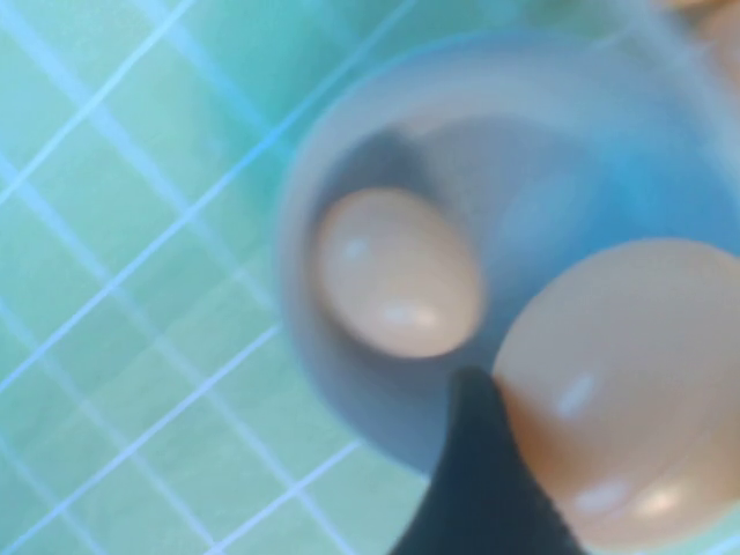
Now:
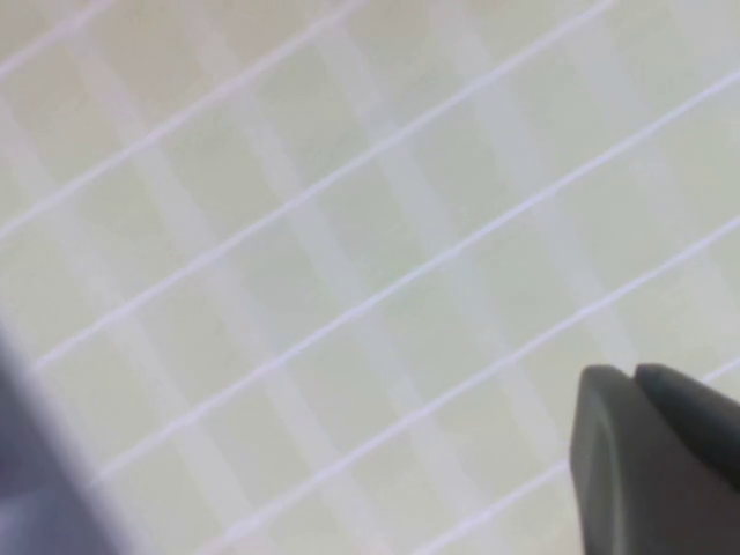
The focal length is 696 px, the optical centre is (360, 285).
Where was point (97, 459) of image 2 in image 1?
out of view
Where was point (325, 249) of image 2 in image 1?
out of view
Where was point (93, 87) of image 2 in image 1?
out of view
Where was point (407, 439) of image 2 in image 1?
out of view
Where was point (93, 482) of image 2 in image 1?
out of view
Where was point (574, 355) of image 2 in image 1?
out of view
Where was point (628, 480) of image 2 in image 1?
on the gripper
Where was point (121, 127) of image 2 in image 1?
out of view
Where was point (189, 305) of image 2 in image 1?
out of view
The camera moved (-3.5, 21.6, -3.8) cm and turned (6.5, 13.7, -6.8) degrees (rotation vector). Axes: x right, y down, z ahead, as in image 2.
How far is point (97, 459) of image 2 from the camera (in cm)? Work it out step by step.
In image 1: out of view, so can't triangulate
Depth ~ 27.4 cm
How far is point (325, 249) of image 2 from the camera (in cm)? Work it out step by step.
In image 1: out of view, so can't triangulate
Depth ~ 27.3 cm
